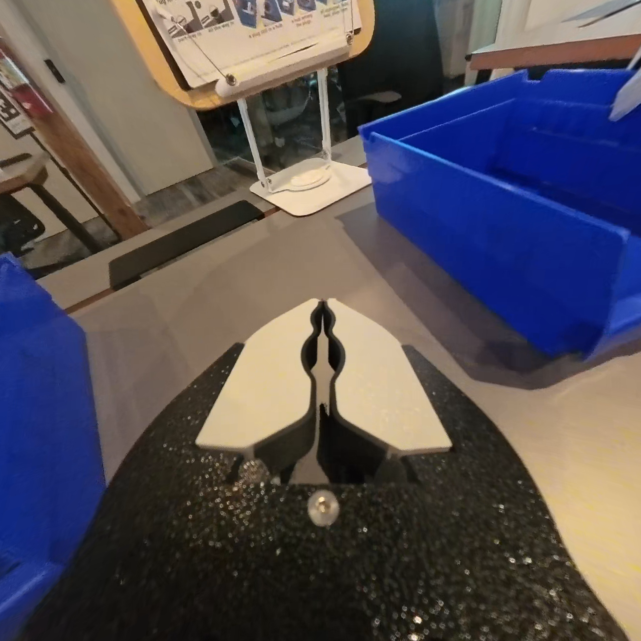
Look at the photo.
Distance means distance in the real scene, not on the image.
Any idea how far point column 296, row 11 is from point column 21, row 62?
84.6 inches
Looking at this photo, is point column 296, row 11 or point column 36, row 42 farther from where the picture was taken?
point column 36, row 42
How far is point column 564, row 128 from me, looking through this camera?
11.3 inches
